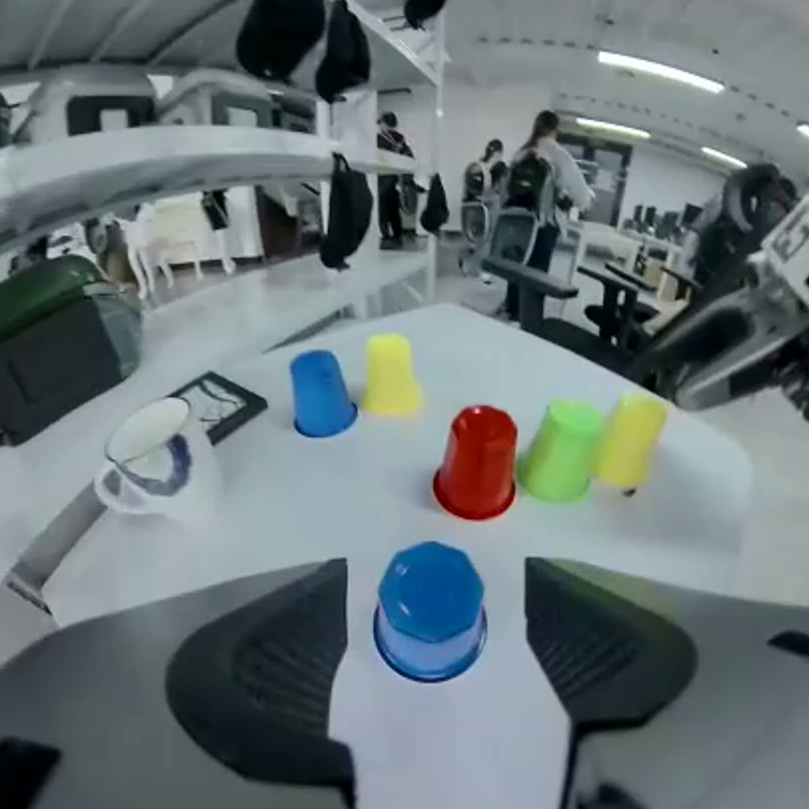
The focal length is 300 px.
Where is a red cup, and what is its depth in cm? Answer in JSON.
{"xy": [476, 476], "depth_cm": 22.1}
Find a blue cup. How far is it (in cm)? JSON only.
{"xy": [326, 412], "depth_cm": 30.2}
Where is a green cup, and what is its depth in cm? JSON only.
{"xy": [556, 464], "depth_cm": 23.7}
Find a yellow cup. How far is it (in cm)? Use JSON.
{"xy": [636, 422], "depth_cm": 24.1}
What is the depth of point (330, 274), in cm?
95.9
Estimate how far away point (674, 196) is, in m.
3.552
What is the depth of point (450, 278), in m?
3.377
